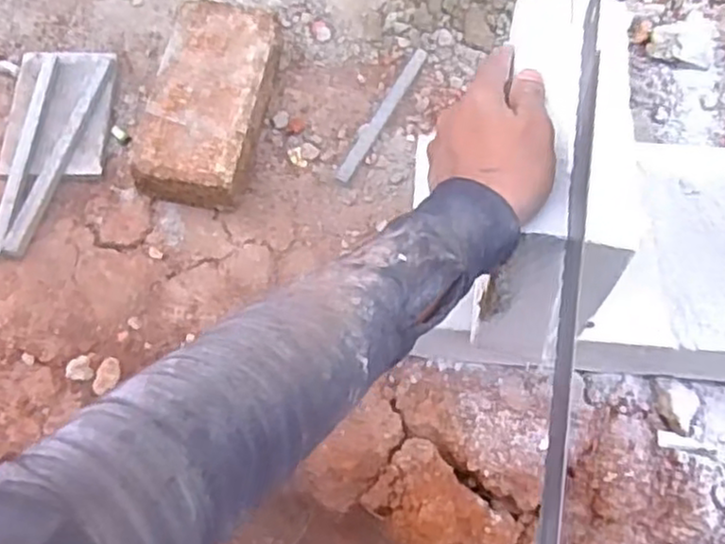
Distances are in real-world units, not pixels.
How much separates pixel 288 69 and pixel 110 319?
325 millimetres

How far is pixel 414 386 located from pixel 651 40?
0.46 meters

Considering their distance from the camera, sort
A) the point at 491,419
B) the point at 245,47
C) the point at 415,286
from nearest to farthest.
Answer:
the point at 415,286, the point at 491,419, the point at 245,47

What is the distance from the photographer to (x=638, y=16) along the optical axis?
2.541 feet

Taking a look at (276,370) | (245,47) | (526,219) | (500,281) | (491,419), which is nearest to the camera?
(276,370)

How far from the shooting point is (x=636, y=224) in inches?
24.57

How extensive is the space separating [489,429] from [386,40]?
43.3cm

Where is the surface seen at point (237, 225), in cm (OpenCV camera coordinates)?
(-12.5, -4.7, 71.3)

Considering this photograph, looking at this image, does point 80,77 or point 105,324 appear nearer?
point 105,324

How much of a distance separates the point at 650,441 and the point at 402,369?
0.23m

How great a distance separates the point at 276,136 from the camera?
0.75 metres

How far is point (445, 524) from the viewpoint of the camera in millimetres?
593

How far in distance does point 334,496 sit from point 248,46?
1.436ft

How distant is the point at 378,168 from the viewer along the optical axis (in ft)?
2.44

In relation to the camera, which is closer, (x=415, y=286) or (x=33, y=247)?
(x=415, y=286)

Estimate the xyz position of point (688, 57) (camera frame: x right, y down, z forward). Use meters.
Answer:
(0.351, -0.231, 0.749)

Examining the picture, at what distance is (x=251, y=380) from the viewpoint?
0.29 meters

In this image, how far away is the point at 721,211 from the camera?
0.63 metres

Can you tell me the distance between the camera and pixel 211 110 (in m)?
0.68

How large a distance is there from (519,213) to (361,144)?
0.39 m

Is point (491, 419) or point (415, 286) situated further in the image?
point (491, 419)

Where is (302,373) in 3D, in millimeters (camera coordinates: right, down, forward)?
(-25, 43, 307)

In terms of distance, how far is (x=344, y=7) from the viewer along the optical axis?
795 mm
